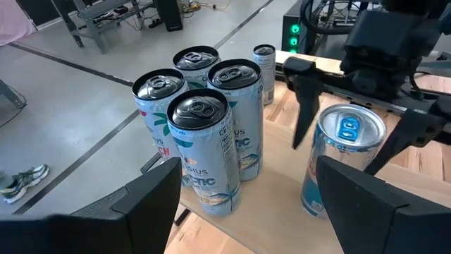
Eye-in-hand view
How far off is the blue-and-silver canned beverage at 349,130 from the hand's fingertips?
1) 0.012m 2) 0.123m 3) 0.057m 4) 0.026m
2)
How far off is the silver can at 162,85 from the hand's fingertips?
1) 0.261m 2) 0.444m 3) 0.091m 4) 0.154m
4)
